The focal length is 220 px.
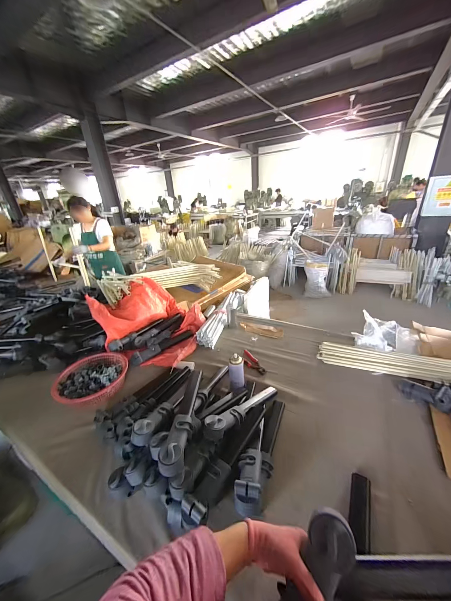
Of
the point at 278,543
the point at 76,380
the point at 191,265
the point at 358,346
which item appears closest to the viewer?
the point at 278,543

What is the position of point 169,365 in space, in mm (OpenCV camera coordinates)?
(-277, 322, 1105)

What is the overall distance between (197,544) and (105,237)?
2.646m

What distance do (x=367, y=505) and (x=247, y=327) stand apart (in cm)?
98.6

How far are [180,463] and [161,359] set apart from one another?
1.969 feet

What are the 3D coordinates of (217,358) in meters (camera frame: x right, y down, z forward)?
(-0.041, 0.317, 1.218)

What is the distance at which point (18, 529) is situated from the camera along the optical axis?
1.232 metres

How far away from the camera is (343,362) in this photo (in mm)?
1123

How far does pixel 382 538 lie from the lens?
0.553 meters

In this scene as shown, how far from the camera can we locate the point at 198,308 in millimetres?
1462

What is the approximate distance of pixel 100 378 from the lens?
1028 millimetres

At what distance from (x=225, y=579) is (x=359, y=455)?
2.034ft

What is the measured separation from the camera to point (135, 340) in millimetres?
1312

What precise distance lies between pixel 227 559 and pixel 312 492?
1.420ft

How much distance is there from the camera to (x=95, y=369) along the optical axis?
41.98 inches

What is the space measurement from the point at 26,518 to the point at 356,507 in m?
1.741

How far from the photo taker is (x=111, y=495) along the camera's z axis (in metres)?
0.655

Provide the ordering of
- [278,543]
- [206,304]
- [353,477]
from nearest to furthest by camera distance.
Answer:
1. [278,543]
2. [353,477]
3. [206,304]

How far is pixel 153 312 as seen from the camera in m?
1.448

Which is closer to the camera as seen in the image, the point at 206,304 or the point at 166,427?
the point at 166,427

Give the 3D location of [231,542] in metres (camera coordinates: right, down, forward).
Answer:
(0.010, 0.395, 0.367)

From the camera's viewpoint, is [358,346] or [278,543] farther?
[358,346]
